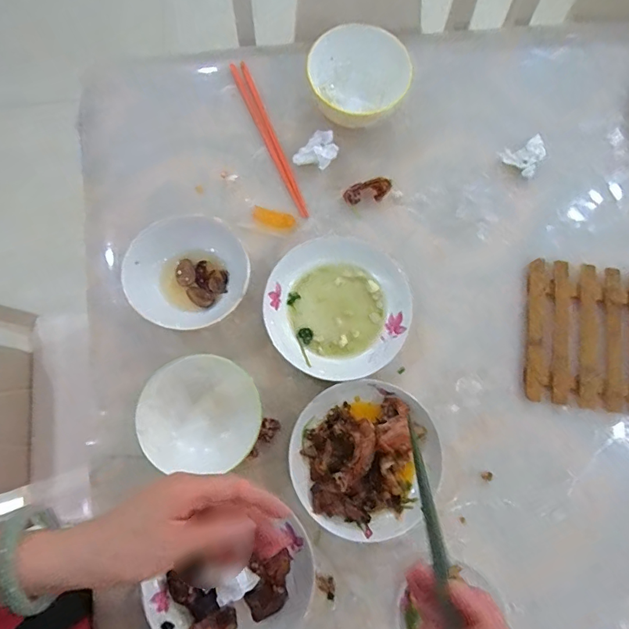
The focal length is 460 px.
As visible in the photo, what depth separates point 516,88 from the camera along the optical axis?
63.6 cm

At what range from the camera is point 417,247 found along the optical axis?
58.2cm

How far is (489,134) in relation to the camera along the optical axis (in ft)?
2.06

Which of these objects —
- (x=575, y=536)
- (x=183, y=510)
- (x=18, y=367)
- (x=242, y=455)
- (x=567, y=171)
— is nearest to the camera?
(x=183, y=510)

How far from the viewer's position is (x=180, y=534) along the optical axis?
317 millimetres

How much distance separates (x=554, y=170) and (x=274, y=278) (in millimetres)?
419

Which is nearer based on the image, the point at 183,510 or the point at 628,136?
the point at 183,510

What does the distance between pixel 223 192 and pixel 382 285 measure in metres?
0.23

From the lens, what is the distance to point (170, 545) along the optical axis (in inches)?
12.25

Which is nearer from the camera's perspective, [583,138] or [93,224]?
[93,224]

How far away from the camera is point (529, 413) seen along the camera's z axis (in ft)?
1.76

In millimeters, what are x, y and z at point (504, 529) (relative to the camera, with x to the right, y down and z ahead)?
(215, 243, 516)

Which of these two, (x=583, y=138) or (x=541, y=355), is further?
(x=583, y=138)

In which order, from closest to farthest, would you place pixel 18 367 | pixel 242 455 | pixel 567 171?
1. pixel 242 455
2. pixel 567 171
3. pixel 18 367

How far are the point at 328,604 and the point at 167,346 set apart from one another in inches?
13.23

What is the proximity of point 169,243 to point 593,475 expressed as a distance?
558mm

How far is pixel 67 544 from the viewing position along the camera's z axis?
29.6cm

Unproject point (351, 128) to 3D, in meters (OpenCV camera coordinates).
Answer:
(0.049, -0.242, 0.593)

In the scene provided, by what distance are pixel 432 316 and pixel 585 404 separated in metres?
0.21

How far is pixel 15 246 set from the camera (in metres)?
1.35

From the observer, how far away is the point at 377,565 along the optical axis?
1.627ft

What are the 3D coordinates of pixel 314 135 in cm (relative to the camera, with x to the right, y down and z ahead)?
(0.0, -23.2, 59.1)

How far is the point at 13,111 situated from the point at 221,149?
4.296ft
